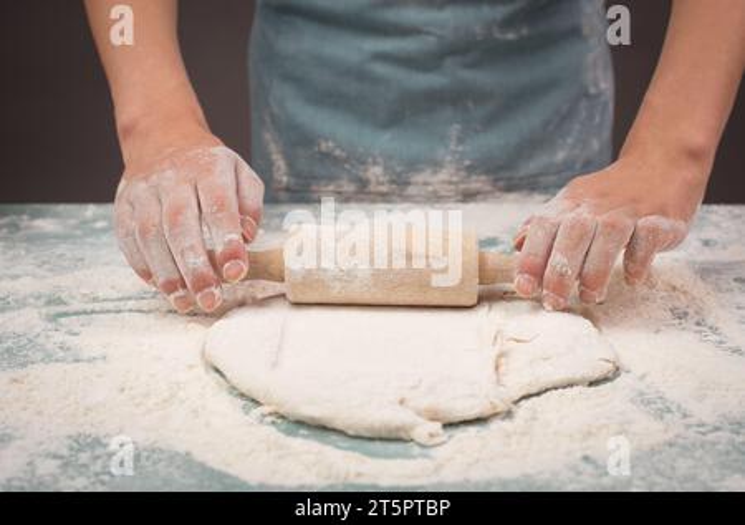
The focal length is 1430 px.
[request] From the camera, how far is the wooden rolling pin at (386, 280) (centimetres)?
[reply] 94.3 centimetres
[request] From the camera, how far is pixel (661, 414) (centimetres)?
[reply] 83.5 centimetres
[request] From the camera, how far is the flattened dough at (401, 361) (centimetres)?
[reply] 87.3 centimetres
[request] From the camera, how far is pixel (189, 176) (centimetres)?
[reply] 97.9 centimetres
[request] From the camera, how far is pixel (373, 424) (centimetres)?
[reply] 81.0 centimetres
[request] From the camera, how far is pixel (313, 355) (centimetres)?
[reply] 88.3 centimetres
